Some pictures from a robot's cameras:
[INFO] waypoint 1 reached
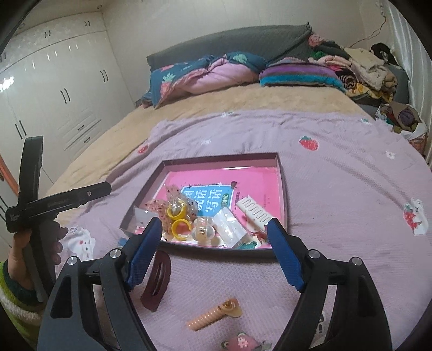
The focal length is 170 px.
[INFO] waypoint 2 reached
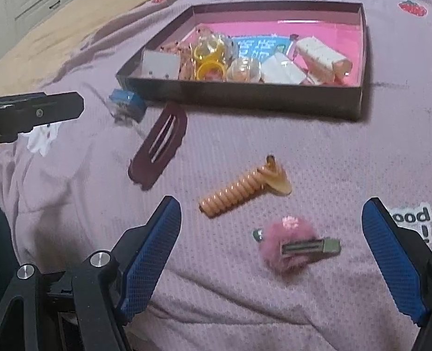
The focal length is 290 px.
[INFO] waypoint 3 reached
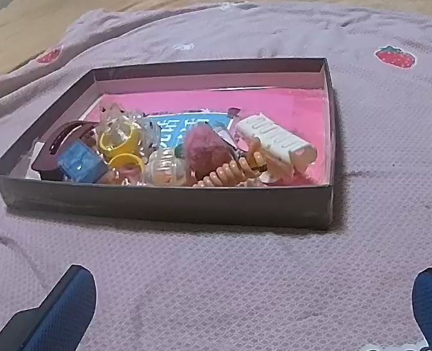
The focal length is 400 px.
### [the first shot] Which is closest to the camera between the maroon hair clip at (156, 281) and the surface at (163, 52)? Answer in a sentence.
The maroon hair clip at (156, 281) is closer.

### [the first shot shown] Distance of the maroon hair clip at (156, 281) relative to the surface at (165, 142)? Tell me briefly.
Roughly 0.495 meters.

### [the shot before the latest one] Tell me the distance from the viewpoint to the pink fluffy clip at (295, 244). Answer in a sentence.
I'd estimate 0.179 meters.

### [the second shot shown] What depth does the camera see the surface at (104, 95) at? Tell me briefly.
0.389 meters or so.

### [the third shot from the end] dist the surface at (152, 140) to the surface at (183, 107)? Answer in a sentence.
I'd say 0.535 meters.

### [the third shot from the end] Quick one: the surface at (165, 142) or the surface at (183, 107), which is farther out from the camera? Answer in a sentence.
That would be the surface at (183, 107).

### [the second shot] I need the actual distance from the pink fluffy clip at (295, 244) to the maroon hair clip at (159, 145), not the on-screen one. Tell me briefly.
Around 0.174 meters.

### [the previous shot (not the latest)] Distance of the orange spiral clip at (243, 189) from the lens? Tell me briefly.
Looks like 0.236 meters.

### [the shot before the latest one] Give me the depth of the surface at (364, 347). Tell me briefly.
Close to 0.152 meters.

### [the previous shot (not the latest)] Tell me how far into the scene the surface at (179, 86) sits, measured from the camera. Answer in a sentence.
That's 0.312 meters.

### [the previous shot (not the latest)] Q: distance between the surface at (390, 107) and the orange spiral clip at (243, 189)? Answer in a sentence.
I get 0.172 meters.

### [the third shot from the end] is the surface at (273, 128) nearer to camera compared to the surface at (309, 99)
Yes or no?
Yes.

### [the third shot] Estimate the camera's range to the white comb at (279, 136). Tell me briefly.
Approximately 0.306 meters.

